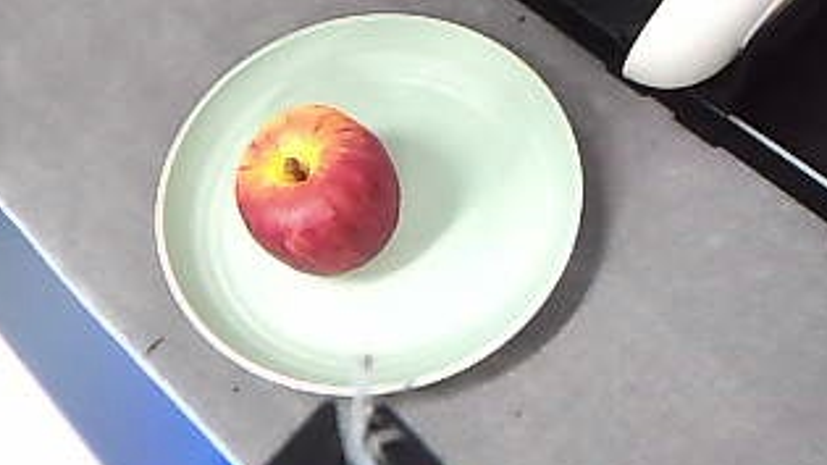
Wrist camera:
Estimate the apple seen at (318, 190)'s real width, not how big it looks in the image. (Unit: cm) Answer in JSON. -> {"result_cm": 7.8}
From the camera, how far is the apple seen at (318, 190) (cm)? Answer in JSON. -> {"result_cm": 50.5}
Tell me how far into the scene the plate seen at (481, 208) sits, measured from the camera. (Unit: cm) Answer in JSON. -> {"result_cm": 55.6}
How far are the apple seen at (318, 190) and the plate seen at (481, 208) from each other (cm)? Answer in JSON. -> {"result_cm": 9.1}
